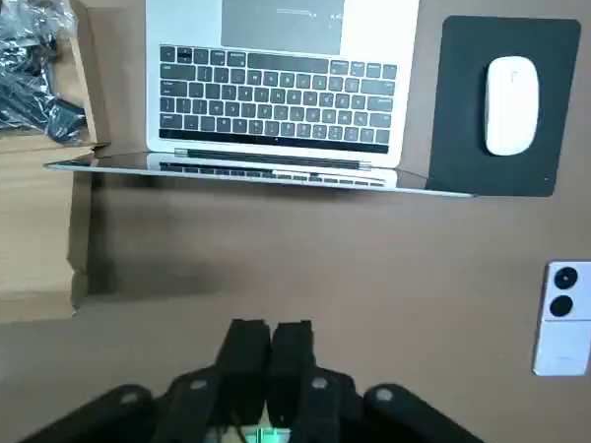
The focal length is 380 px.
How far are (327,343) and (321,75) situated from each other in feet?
1.120

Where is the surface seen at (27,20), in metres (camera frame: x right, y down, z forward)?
(-0.259, -0.195, 0.366)

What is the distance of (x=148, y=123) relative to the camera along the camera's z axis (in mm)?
447

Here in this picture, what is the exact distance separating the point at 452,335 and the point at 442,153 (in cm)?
24.6

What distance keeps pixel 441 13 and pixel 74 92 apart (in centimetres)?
43.4

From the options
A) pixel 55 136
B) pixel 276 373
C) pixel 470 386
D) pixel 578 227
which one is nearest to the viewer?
pixel 276 373

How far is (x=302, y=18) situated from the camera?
428mm

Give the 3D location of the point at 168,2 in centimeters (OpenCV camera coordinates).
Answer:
(-14.1, -24.4, 42.0)

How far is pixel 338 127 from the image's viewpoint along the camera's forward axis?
17.81 inches

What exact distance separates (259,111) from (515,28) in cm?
31.4

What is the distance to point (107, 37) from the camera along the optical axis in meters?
0.431

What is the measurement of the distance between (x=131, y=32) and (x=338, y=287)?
1.290 feet

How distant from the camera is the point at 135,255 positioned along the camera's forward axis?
1.581ft

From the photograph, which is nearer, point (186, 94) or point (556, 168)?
point (186, 94)

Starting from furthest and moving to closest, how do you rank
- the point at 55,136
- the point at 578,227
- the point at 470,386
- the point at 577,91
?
the point at 470,386, the point at 578,227, the point at 577,91, the point at 55,136

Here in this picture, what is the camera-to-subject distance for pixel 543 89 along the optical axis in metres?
0.454

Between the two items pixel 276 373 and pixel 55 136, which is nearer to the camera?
pixel 276 373

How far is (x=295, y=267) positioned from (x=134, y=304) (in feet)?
0.707

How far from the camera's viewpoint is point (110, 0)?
16.69 inches

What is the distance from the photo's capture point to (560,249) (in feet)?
1.626

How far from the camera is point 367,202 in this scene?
476 mm

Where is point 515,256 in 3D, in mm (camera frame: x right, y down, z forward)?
(288, 46, 496)
